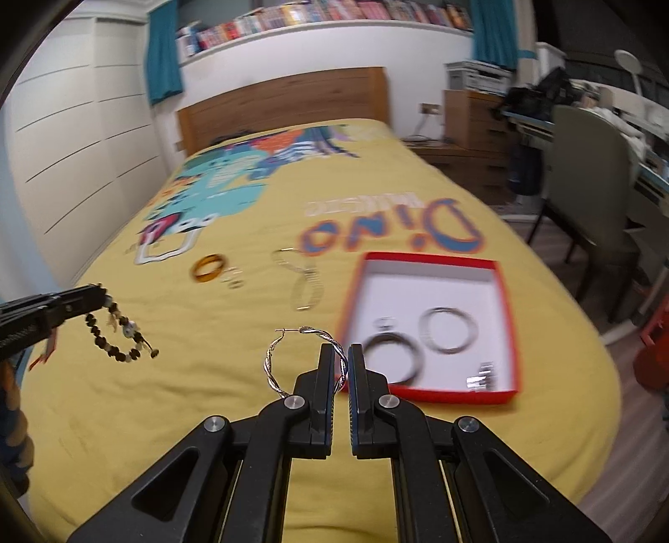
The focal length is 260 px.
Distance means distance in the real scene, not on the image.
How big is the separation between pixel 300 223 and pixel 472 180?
1.535 metres

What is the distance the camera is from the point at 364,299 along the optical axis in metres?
0.364

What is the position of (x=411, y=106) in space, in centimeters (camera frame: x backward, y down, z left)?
(-154.0, -133.6, -52.7)

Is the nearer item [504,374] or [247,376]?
[504,374]

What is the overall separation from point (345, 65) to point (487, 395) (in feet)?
6.472

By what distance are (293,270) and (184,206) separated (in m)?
0.691

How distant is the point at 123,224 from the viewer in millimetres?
1200

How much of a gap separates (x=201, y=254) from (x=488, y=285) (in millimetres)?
566

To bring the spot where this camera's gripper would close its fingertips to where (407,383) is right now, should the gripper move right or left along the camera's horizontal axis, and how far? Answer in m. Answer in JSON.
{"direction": "right", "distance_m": 0.072}

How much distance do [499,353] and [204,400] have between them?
0.370 metres

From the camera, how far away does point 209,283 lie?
0.437 meters

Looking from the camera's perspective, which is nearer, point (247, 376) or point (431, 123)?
point (247, 376)

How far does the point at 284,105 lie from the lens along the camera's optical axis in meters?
1.463

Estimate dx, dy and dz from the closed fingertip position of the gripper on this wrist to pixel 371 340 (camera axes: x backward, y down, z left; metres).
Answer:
(-0.185, 0.032, -0.037)

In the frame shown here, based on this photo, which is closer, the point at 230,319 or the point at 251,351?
the point at 251,351

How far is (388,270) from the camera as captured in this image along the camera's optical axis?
0.394 metres

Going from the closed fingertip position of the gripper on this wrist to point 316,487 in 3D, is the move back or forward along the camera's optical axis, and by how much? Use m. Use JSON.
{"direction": "forward", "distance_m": 0.053}

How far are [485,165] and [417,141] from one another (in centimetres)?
51.1

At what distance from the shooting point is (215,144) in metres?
1.502

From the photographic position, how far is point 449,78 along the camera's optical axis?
133.2 centimetres

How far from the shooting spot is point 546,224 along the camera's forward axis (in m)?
1.388

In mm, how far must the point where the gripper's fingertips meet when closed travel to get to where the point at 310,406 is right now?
52

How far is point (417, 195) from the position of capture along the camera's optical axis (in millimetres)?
612

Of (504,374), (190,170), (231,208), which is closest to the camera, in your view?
(504,374)

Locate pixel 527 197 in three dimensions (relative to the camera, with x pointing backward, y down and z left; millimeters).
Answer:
(-1452, -644, -1372)

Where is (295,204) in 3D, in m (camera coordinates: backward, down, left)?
(-0.640, -0.209, 0.117)

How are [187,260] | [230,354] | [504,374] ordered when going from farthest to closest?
[187,260] > [230,354] > [504,374]
